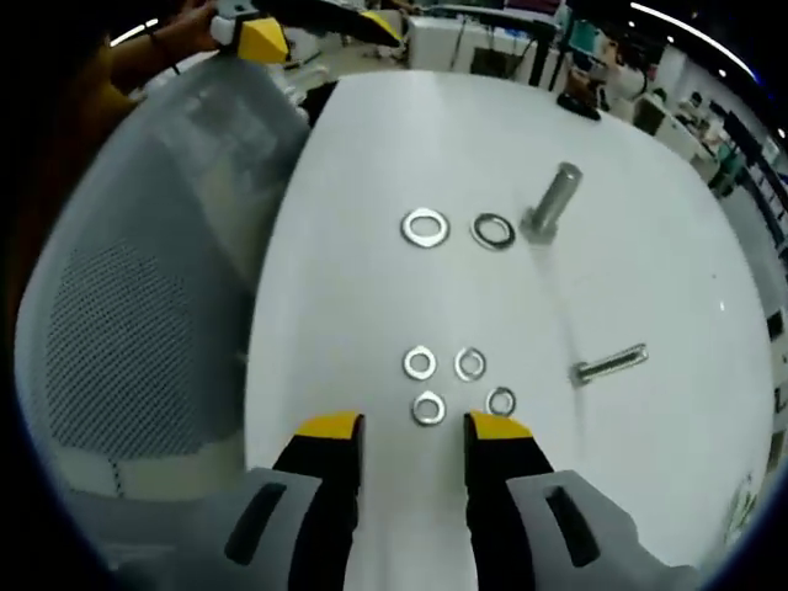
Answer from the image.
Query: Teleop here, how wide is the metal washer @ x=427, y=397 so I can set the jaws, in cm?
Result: 1.8 cm
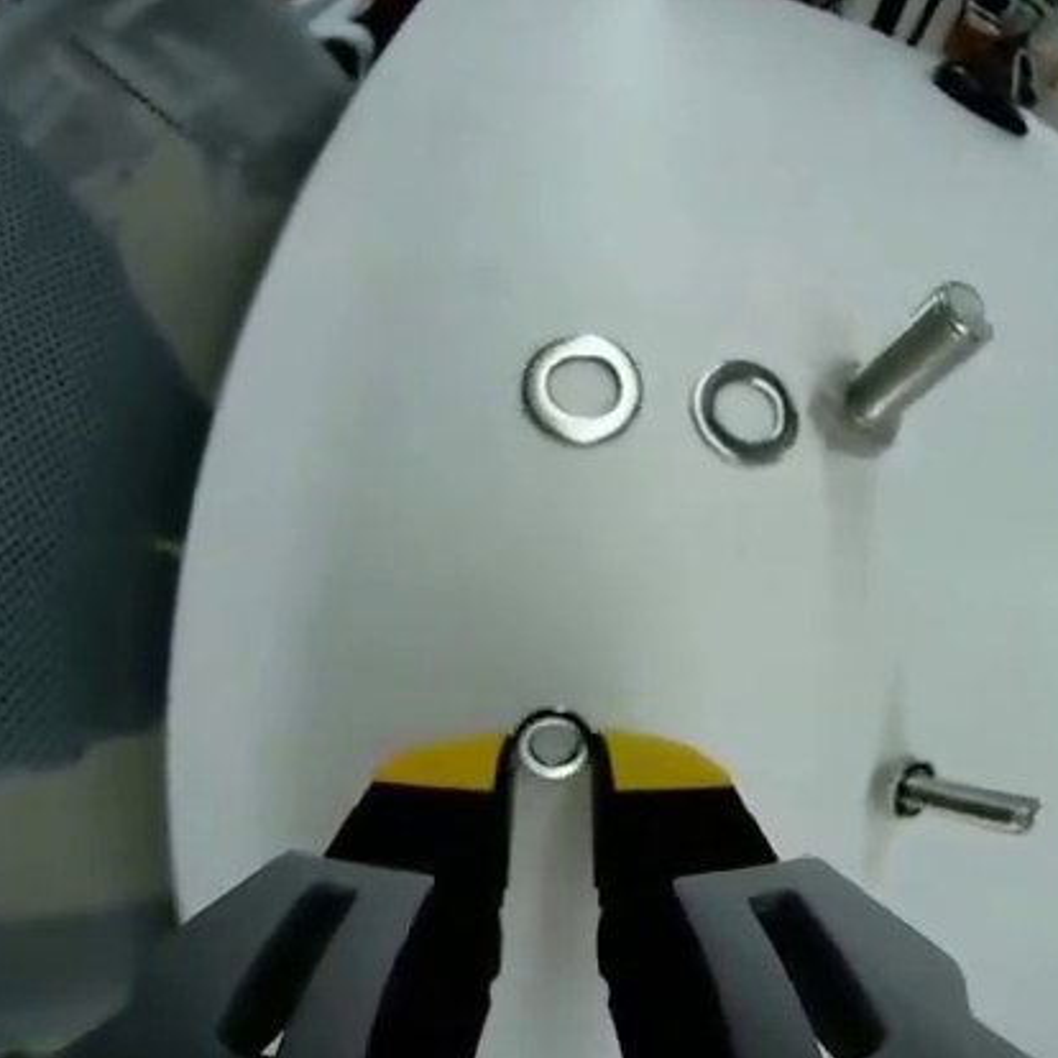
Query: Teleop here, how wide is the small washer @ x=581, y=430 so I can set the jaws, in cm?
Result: 3.4 cm
